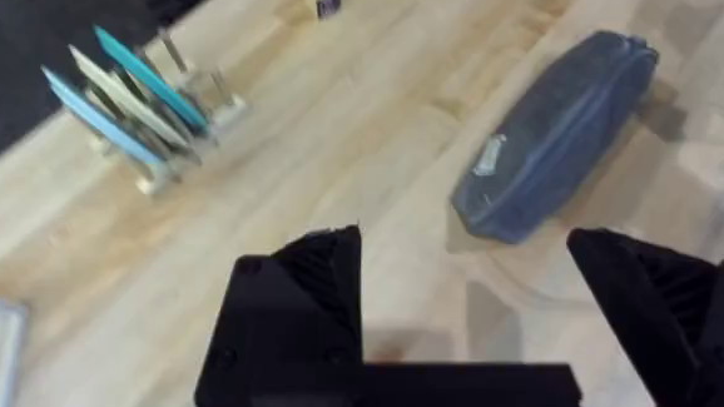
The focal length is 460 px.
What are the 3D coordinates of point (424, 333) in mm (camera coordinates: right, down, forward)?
(52, 109, 380)

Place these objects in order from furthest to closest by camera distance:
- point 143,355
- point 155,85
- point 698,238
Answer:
point 698,238
point 143,355
point 155,85

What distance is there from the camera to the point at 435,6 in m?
0.51

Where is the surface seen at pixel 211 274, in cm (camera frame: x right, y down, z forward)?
(-13.0, 6.2, 39.4)

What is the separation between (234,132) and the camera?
44.7 centimetres

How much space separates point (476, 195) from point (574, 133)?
3.48 inches

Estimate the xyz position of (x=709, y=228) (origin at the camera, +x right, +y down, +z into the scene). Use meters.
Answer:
(0.321, 0.023, 0.420)

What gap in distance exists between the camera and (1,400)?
0.35m

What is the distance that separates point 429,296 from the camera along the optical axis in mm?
391

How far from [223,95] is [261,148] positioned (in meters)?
0.06

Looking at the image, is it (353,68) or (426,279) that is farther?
(353,68)

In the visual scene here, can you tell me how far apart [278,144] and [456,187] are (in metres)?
0.17

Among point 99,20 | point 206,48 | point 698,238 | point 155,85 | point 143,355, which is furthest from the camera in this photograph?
point 99,20

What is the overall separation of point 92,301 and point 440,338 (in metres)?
0.29

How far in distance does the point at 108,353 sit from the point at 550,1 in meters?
0.56

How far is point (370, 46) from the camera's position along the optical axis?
0.49m

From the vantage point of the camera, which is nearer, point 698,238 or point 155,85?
point 155,85

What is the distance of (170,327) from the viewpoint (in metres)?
0.38

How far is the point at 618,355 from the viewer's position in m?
0.38

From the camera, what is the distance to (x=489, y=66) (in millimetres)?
482

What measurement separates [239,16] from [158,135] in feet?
0.68

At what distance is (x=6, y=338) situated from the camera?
359mm

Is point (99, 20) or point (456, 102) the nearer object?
point (456, 102)
